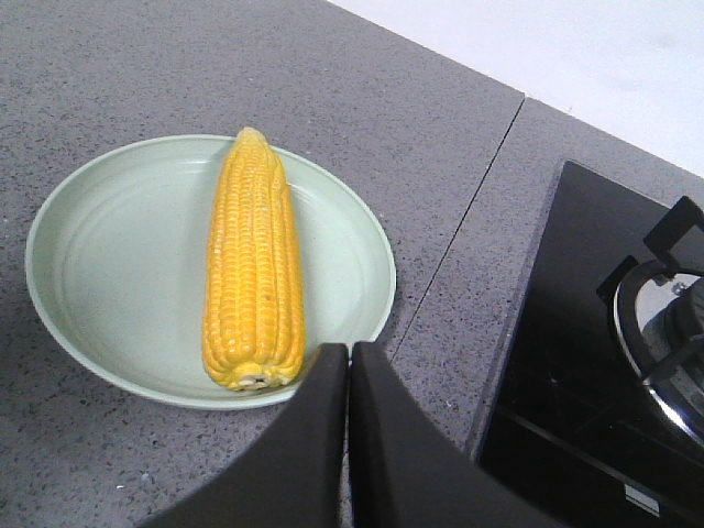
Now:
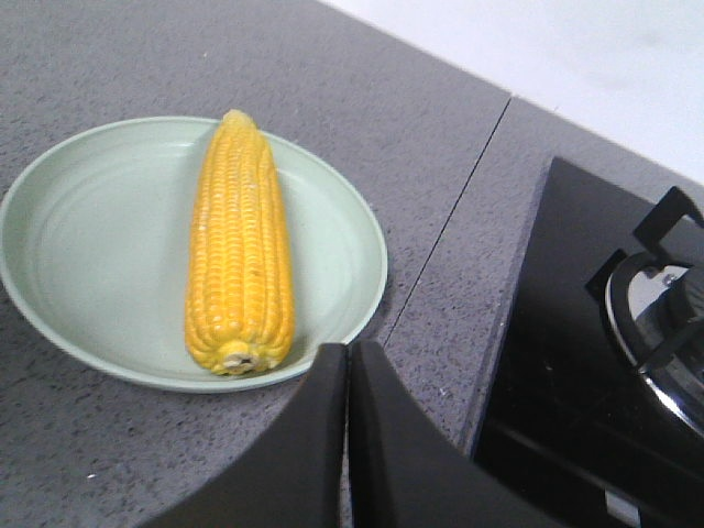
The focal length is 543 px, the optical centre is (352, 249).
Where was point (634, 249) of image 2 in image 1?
[643, 257]
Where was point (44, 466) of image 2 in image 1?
[75, 479]
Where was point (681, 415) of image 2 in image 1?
[683, 426]
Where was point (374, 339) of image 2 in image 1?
[383, 352]
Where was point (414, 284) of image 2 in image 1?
[422, 296]
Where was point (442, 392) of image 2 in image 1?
[448, 404]
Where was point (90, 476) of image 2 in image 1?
[119, 487]
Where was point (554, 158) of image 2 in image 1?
[567, 162]
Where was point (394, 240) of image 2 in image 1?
[404, 251]
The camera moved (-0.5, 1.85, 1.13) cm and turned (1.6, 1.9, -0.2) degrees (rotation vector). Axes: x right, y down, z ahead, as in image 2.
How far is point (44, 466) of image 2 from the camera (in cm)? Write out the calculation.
Match in image 1: (75, 479)
Lens distortion: small
Corrected for the turn = (75, 479) rotated by (-1.6, -1.9, 0.2) degrees = (47, 500)
Shift in y = 500 - 466 = 34 px
Pixels from centre = 500 - 249 = 251 px
Depth = (focal length × move down - pixels from centre × move ahead) / shift = (543 × 1.85 - 251 × 1.13) / 34 = (1004.55 - 283.63) / 34 = 720.92 / 34 = 21.2 cm
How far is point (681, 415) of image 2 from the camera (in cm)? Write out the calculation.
Match in image 1: (683, 426)
Lens distortion: small
Corrected for the turn = (683, 426) rotated by (-1.6, -1.9, 0.2) degrees = (661, 440)
Shift in y = 440 - 415 = 25 px
Pixels from centre = 440 - 249 = 191 px
Depth = (focal length × move down - pixels from centre × move ahead) / shift = (543 × 1.85 - 191 × 1.13) / 25 = (1004.55 - 215.83) / 25 = 788.72 / 25 = 31.5 cm
